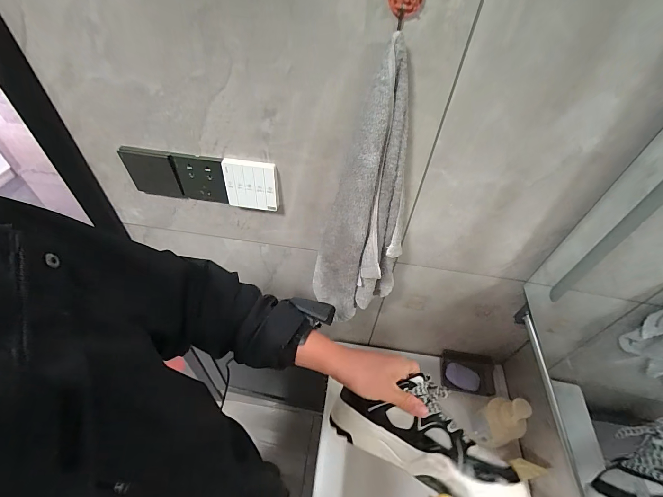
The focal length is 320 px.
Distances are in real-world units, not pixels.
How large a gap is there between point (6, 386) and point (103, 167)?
1.604ft

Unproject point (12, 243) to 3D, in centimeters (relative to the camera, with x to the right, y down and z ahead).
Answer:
(-21.5, -0.4, 21.6)

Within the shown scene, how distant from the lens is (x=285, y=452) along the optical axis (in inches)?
54.59

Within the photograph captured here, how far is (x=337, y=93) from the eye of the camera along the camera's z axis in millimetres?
417

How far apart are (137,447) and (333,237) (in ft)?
1.256

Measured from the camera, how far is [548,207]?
494mm

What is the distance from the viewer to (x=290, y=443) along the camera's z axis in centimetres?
140.8

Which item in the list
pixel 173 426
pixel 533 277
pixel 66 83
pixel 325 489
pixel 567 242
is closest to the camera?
pixel 173 426

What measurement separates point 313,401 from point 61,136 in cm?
108.6

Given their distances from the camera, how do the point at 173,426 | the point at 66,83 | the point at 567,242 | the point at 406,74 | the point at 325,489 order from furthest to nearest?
the point at 325,489, the point at 567,242, the point at 66,83, the point at 406,74, the point at 173,426

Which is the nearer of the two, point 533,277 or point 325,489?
point 533,277

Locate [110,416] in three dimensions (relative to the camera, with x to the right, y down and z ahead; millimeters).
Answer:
(-161, 122, 232)

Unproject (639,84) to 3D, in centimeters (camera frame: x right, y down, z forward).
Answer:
(35.1, -18.7, 36.5)

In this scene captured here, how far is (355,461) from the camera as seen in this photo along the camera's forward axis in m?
1.000

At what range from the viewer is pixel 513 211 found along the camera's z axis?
512mm

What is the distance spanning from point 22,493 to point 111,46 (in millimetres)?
468

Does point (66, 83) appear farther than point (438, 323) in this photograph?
No

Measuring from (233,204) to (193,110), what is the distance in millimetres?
161

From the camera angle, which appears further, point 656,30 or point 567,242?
point 567,242

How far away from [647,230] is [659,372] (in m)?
0.371

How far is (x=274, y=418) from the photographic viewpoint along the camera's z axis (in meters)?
1.471

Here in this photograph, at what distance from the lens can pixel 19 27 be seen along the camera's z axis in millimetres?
400

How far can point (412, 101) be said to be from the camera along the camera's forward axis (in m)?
0.402
